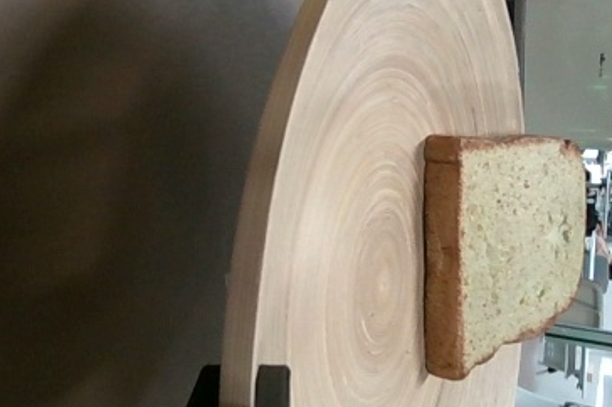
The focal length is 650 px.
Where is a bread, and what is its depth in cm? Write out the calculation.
Position in the image: (505, 199)
Edges: (504, 137), (504, 342)
Apparent size = 342 - 137 = 205 px
Physical size: about 9.6 cm
Depth = focal length * physical size / apparent size = 650 * 9.6 / 205 = 30.4 cm
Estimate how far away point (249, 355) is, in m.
0.13
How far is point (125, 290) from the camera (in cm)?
22.4
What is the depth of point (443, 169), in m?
0.28
